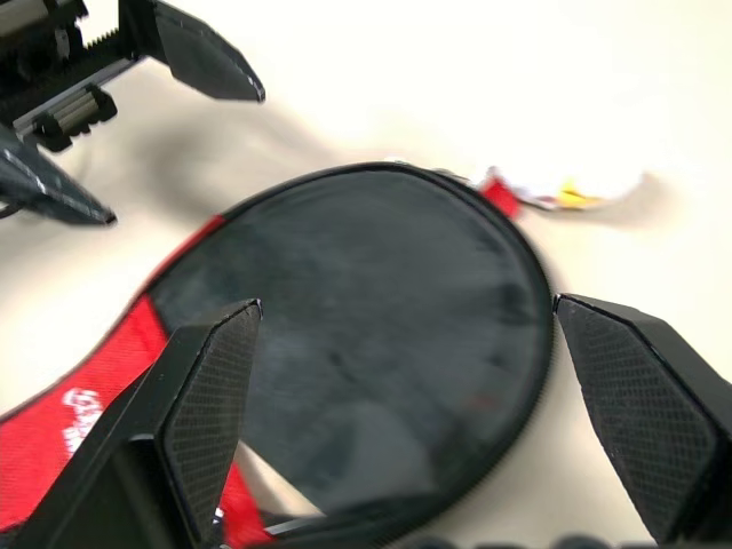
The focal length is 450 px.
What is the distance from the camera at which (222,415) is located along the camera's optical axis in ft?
0.25

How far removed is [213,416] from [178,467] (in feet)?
0.04

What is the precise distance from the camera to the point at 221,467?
0.08m

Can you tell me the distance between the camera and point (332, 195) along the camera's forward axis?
244mm

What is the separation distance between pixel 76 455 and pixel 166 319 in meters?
0.17

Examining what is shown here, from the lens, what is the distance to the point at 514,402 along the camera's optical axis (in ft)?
0.57

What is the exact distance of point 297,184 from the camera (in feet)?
0.82

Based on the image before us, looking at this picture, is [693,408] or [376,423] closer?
[693,408]

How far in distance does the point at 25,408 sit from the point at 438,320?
0.19m

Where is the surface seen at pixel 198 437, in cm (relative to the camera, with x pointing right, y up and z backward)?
(-2.5, -2.5, -6.8)

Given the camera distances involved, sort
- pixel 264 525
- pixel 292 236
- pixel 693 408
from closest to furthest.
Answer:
pixel 693 408, pixel 264 525, pixel 292 236

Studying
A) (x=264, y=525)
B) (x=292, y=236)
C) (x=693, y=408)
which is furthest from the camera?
(x=292, y=236)

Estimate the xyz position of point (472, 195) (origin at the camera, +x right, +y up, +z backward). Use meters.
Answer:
(0.057, 0.041, -0.230)

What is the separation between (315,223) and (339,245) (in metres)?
0.02

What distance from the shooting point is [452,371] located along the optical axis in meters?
0.19

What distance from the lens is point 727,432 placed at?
2.24 inches

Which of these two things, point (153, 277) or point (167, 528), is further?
point (153, 277)

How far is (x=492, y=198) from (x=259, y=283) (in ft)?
0.43

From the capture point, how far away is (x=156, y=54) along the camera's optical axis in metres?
0.19

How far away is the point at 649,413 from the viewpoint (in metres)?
0.07

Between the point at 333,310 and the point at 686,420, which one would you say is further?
the point at 333,310

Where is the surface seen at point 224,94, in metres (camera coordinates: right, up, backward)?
(-0.057, 0.075, -0.187)

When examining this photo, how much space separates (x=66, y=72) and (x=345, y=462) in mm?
188
